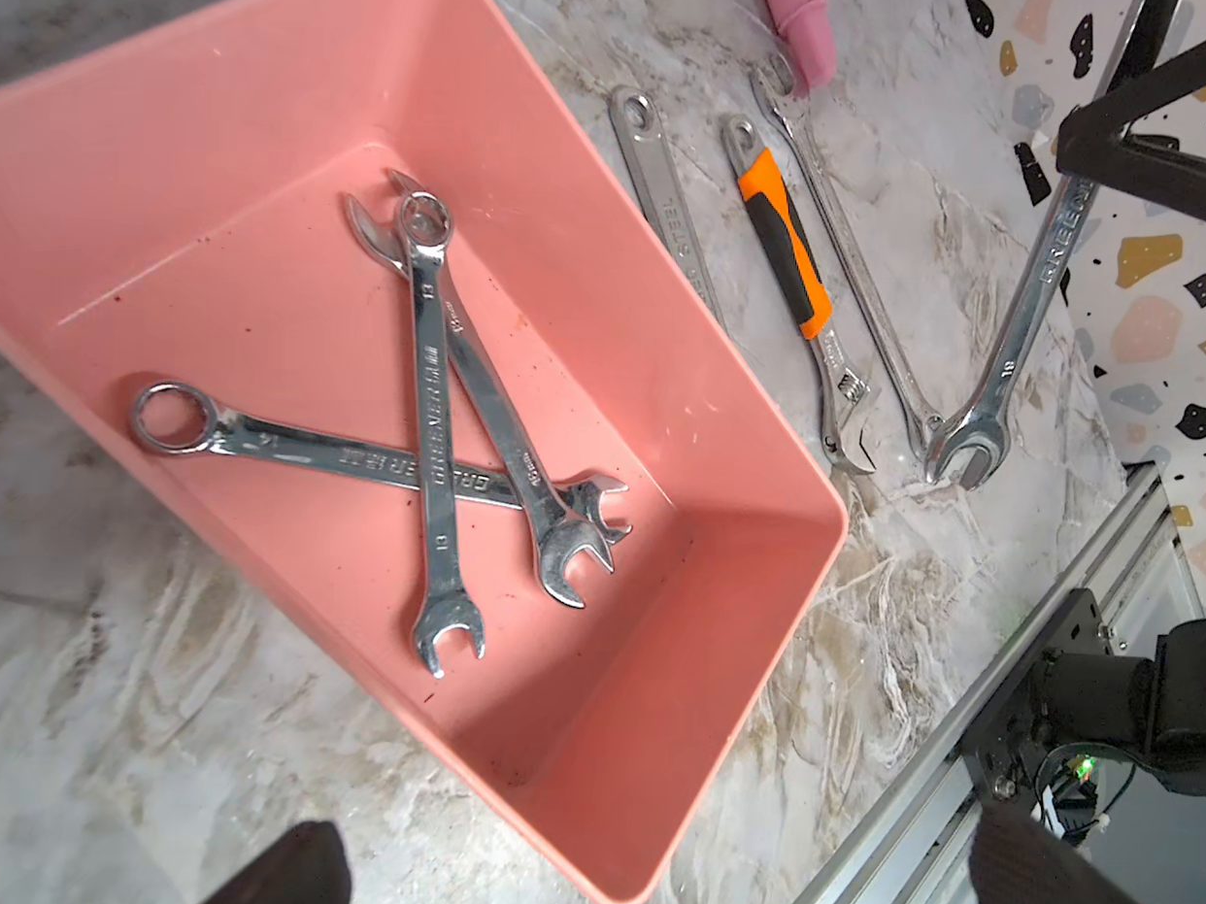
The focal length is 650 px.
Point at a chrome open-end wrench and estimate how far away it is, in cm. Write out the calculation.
Location: (422, 221)
Edges: (414, 194), (448, 631)
Span in pixels = sqrt((448 - 414)**2 + (631 - 194)**2) = 438 px
Physical span ~ 15.3 cm
Distance = focal length * physical span / span in pixels = 650 * 15.3 / 438 = 22.7 cm
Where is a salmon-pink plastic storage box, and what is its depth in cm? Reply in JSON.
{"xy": [112, 205], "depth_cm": 17.4}
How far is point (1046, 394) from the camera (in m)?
0.544
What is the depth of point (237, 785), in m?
0.203
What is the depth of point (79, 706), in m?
0.185
